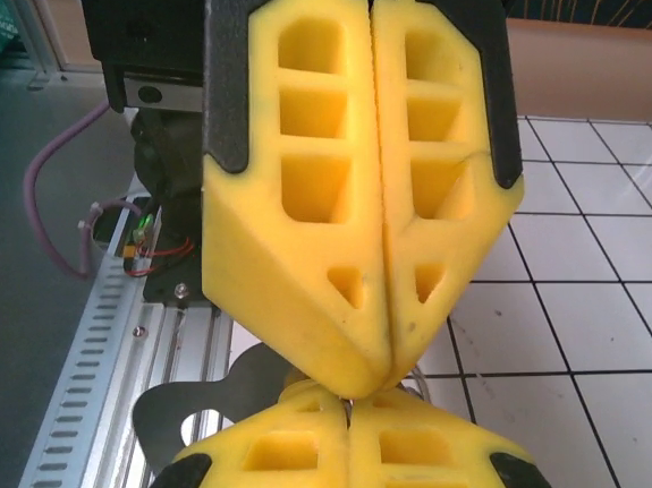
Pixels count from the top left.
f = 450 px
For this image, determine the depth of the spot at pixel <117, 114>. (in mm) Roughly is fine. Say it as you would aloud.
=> Five hundred eighty-six millimetres.
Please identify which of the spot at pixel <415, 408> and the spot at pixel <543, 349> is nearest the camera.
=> The spot at pixel <415, 408>.
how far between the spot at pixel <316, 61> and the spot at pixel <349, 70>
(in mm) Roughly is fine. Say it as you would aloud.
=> Eight millimetres.
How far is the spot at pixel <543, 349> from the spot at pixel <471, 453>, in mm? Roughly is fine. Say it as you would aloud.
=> Three hundred ninety millimetres.
